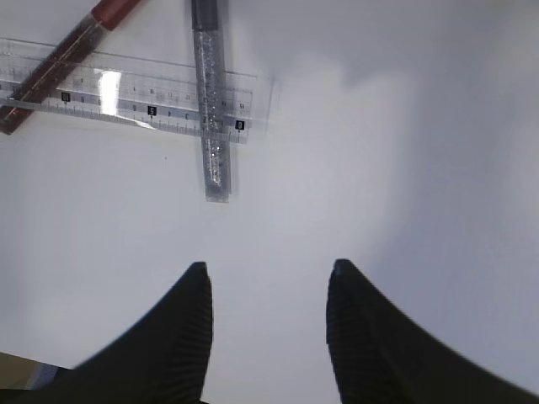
**Would turning the camera to the left make the red glue at pixel <59, 63> drift toward the edge of the frame?**
No.

**After rotating the image 180 degrees, does the red glue at pixel <59, 63> appear to the left of the silver glue at pixel <209, 101>?**
No.

